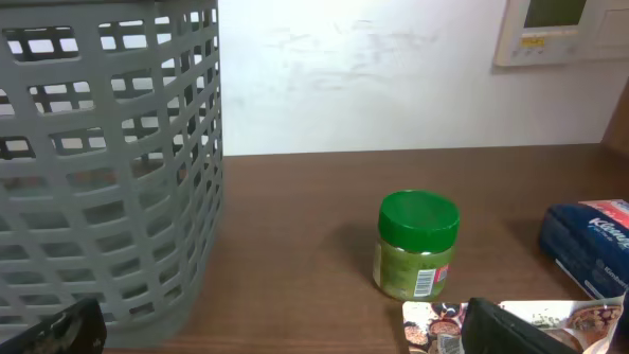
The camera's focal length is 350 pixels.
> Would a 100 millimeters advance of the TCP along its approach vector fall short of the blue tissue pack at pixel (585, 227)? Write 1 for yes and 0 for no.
1
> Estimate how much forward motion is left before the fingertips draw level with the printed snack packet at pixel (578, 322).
98 millimeters
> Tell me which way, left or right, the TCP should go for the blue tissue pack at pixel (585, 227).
right
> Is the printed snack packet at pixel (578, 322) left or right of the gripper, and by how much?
192 millimeters to the right
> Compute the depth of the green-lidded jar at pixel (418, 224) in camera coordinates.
275 millimeters
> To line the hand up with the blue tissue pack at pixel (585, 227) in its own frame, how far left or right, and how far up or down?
272 millimeters to the right and 90 millimeters down
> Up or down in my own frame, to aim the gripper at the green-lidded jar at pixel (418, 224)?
down
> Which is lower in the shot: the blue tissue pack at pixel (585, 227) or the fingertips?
the fingertips
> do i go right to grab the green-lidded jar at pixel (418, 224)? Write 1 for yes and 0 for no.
1
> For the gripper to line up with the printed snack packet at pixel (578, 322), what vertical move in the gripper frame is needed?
102 millimeters down
